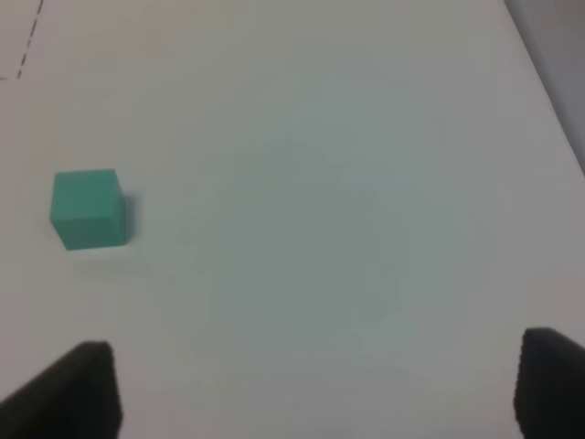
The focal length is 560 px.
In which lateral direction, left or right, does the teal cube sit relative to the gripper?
Left
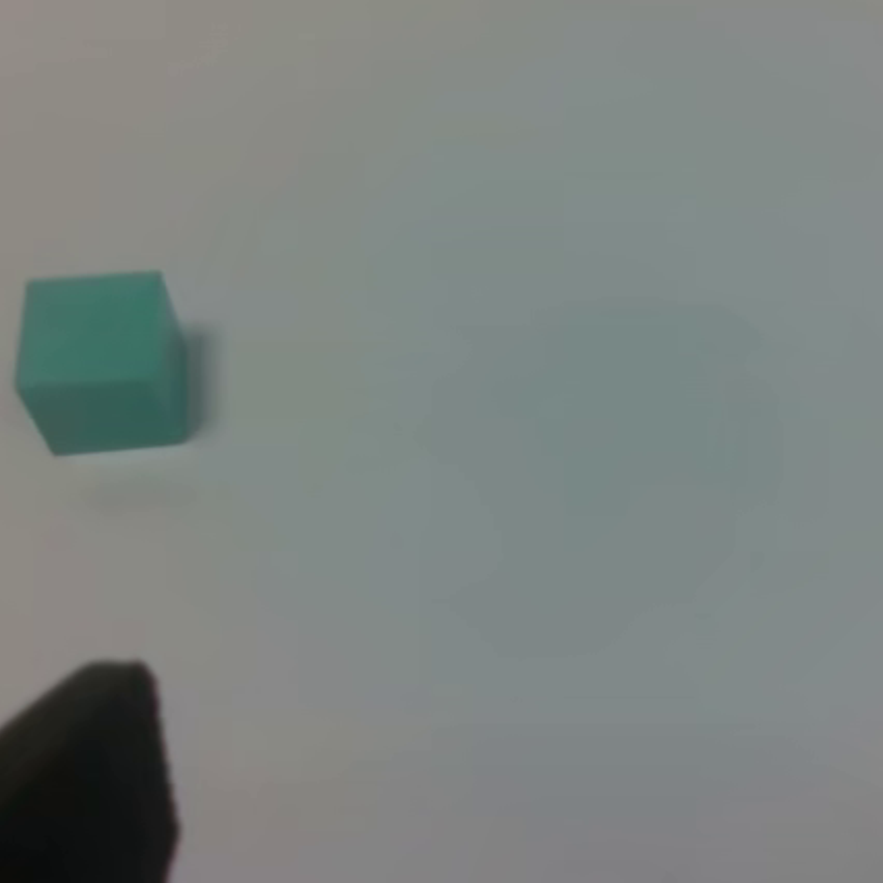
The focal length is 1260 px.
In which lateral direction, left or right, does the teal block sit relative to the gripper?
Left
